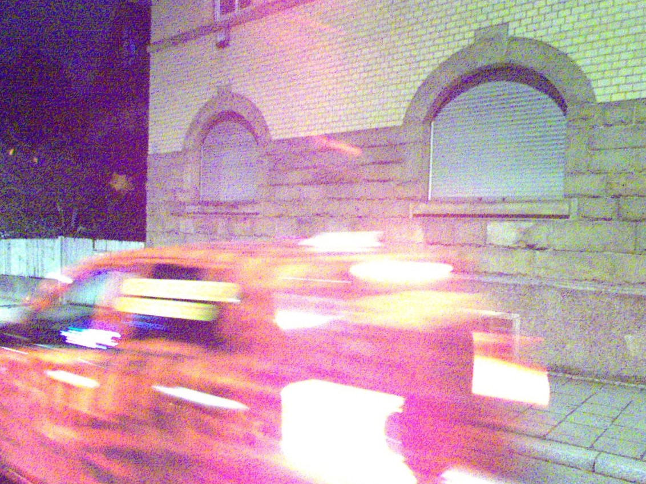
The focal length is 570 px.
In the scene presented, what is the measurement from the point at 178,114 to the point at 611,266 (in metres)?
7.57

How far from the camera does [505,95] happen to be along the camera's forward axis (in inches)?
260

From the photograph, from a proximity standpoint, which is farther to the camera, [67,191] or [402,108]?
[67,191]

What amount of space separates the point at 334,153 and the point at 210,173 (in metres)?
3.05

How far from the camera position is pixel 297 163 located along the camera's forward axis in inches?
327

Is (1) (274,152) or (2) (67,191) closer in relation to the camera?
(1) (274,152)

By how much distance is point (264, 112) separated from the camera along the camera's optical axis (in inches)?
347

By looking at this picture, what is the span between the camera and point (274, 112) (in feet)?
28.5

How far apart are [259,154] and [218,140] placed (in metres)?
1.19

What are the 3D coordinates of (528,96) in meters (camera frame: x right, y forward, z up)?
(2.29, 6.40, 1.58)

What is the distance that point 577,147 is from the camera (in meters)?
5.83

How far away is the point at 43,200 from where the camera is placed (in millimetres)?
16567

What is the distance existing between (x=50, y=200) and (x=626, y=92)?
16.3m

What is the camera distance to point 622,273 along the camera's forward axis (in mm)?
5603

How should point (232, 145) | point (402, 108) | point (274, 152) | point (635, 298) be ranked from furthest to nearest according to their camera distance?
1. point (232, 145)
2. point (274, 152)
3. point (402, 108)
4. point (635, 298)

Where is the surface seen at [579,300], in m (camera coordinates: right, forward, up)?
(2.64, 5.92, -0.58)

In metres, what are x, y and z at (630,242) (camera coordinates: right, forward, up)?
(2.95, 5.53, 0.00)

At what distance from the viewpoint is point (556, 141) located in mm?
6221

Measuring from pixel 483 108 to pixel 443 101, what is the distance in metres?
0.56

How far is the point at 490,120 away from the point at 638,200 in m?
1.88

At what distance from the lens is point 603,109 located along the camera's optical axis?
5.68m

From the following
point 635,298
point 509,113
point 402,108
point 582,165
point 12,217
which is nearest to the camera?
point 635,298

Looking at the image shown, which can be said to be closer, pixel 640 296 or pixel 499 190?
pixel 640 296
